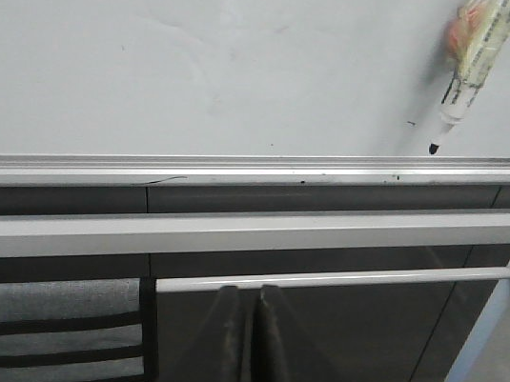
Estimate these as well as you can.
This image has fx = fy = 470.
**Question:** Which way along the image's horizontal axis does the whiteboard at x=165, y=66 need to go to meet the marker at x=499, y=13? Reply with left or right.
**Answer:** right

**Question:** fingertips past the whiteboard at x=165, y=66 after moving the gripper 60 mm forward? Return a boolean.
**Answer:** false

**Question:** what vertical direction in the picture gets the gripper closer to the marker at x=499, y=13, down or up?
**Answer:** up

